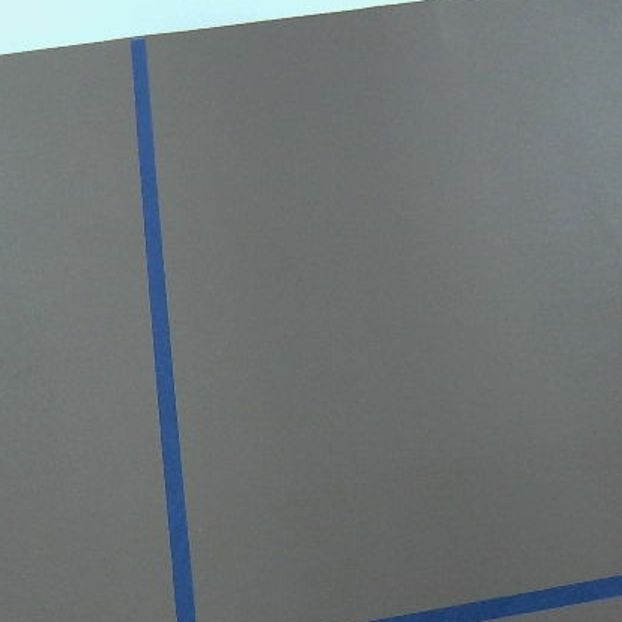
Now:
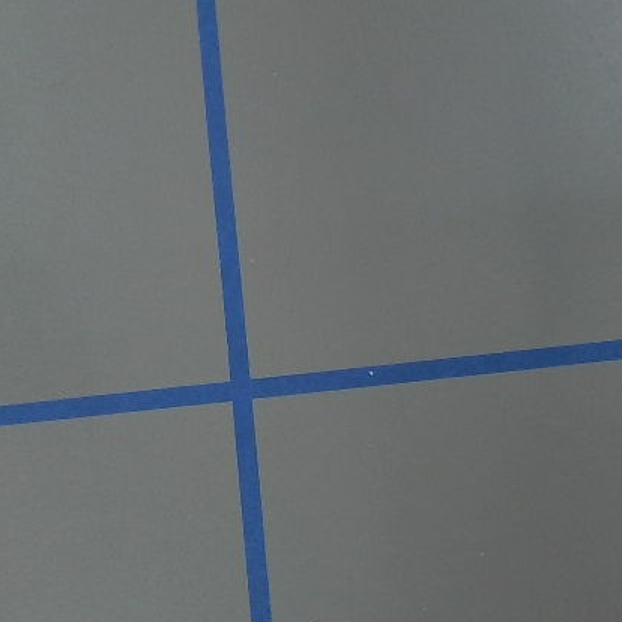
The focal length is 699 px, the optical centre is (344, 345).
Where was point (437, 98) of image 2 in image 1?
[365, 370]
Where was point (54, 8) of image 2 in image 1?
[22, 306]
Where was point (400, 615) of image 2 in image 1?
out of view
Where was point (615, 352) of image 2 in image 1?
[547, 602]
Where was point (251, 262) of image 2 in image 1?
[199, 532]
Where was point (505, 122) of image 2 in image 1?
[427, 388]
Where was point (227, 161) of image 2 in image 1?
[177, 437]
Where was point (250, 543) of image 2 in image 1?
out of view
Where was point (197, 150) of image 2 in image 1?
[149, 429]
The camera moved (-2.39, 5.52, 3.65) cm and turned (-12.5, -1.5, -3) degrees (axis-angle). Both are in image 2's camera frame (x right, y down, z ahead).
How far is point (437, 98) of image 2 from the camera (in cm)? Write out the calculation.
Same point in image 1: (365, 370)
Lens distortion: small
Corrected for the turn = (365, 370) rotated by (12.5, 1.5, 3) degrees = (387, 218)
Disparity in y = 218 - 98 = 120 px
Pixels from centre = 218 - 345 = -127 px
Depth = (focal length * move down - pixels from centre * move ahead) / disparity = (699 * 5.52 - (-127) * 3.65) / 120 = (3858.48 - (-463.55)) / 120 = 4322.03 / 120 = 36.0 cm
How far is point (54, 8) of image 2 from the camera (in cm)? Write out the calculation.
Same point in image 1: (22, 306)
Lens distortion: small
Corrected for the turn = (22, 306) rotated by (12.5, 1.5, 3) degrees = (38, 133)
Disparity in y = 133 - 8 = 125 px
Pixels from centre = 133 - 345 = -212 px
Depth = (focal length * move down - pixels from centre * move ahead) / disparity = (699 * 5.52 - (-212) * 3.65) / 125 = (3858.48 - (-773.8)) / 125 = 4632.28 / 125 = 37.1 cm
